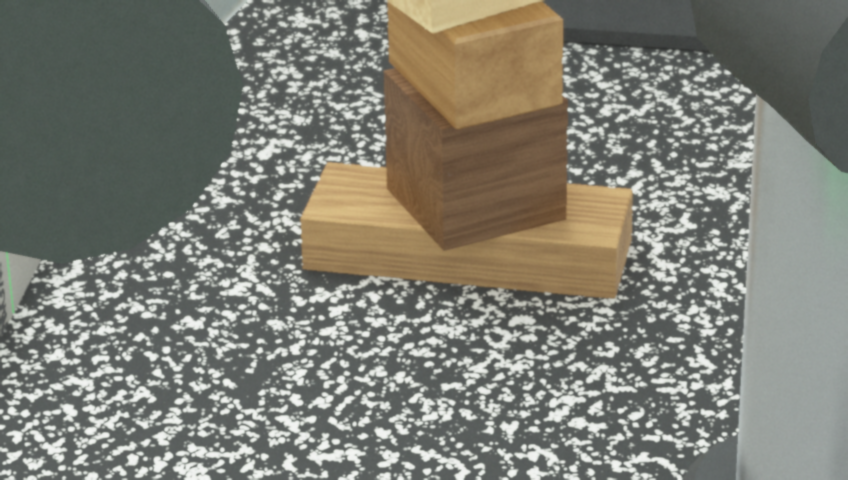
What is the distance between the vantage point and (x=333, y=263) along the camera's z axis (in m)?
0.997

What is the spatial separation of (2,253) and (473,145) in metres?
0.167

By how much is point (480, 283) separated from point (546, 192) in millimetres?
42

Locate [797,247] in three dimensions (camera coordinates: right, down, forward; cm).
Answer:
(10.2, 0.2, 75.7)

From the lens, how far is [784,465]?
0.795 metres

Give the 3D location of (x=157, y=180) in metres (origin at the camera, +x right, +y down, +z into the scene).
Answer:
(-0.050, -0.011, 0.517)

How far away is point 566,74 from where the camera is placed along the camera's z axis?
1128 millimetres

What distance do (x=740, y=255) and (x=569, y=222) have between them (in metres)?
0.068

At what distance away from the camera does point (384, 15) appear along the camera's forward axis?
46.31 inches

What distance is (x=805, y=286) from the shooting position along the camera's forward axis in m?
0.762

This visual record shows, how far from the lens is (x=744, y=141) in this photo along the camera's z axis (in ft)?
3.535

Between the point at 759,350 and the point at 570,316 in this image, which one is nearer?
the point at 759,350

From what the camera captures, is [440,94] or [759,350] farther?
[440,94]

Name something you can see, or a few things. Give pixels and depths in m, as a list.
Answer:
- block [483,63]: 0.933 m

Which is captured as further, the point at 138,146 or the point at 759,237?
the point at 759,237

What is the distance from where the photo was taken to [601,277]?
97.7 centimetres

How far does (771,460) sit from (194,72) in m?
0.335

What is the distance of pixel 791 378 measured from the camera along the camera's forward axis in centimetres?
77.9
